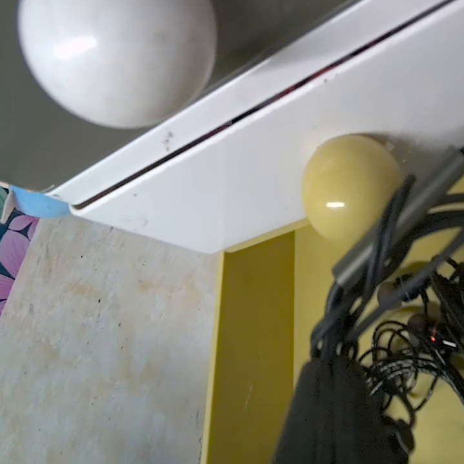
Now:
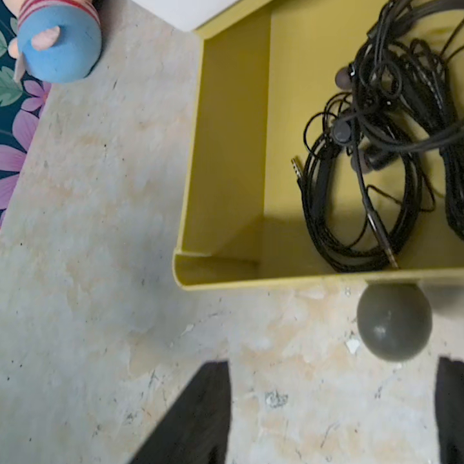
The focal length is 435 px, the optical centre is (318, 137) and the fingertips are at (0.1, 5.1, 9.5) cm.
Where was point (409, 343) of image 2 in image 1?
out of view
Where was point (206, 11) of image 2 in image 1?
[231, 239]
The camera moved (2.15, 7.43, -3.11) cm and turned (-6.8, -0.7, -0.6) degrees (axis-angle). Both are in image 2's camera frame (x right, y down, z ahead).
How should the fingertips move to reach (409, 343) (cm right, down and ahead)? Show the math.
In image 1: out of view, so can't triangulate
Depth by eye ≈ 15.5 cm
Right of the camera ≈ 3.2 cm
Down from the camera ≈ 6.9 cm
Offset = (right, down, depth) − fingertips = (3.2, 6.9, 15.5) − (0.1, 5.1, 9.5) = (3.1, 1.8, 6.0) cm
Would closing now pinch that exact spot? no
